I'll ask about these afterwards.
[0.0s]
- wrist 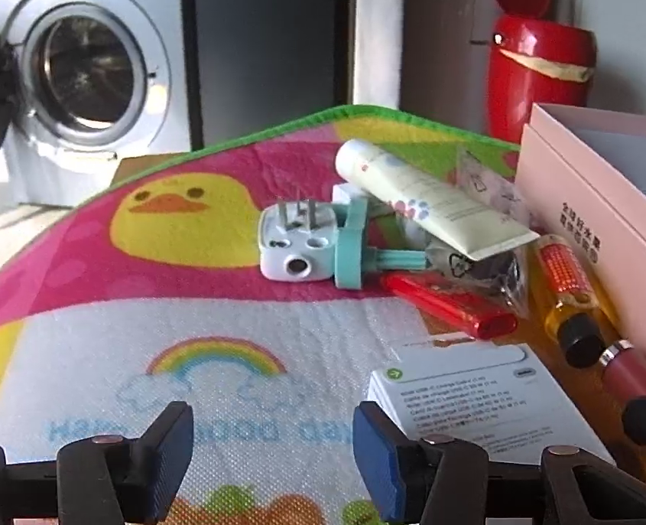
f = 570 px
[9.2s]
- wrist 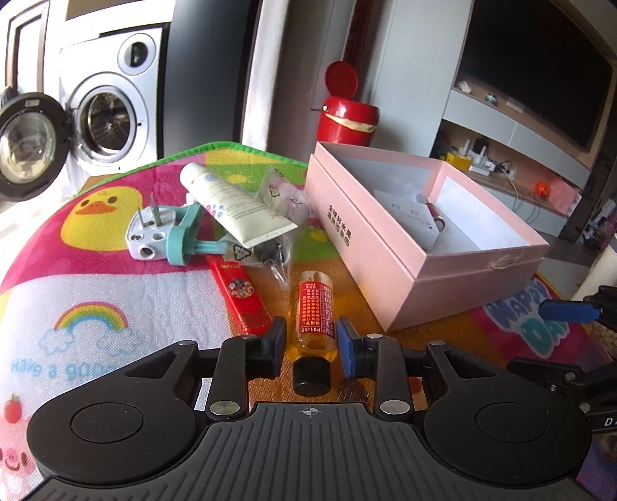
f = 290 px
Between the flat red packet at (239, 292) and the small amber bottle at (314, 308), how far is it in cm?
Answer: 6.6
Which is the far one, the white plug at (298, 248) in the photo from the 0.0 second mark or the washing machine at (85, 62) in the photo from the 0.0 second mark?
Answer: washing machine
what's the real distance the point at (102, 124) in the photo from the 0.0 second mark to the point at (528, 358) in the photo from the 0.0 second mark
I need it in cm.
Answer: 140.9
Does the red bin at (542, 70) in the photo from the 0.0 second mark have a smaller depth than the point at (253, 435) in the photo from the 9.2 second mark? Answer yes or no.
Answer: No.
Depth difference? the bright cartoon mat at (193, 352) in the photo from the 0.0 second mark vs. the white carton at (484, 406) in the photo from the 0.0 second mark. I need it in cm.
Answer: 5.6
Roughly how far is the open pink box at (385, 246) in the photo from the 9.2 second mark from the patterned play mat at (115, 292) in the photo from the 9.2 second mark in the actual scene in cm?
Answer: 19.0
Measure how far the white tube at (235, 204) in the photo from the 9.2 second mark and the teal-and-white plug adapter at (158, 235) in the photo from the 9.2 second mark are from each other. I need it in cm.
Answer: 6.5
